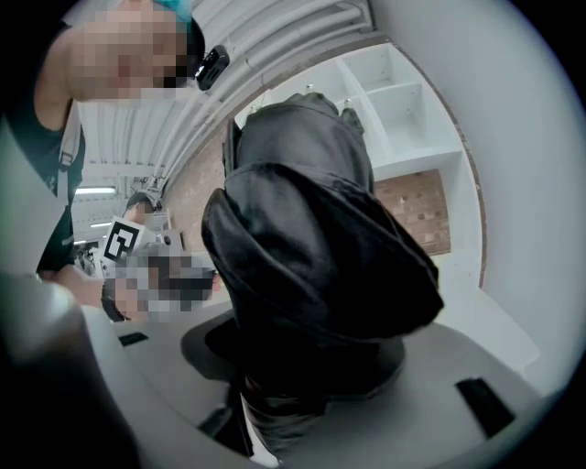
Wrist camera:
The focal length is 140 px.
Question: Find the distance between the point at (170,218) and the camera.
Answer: around 228.6 cm

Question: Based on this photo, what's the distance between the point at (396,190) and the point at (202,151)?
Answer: around 212.6 cm

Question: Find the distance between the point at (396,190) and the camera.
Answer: around 62.1 cm

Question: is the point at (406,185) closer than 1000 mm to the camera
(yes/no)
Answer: yes

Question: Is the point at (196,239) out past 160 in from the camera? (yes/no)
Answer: no

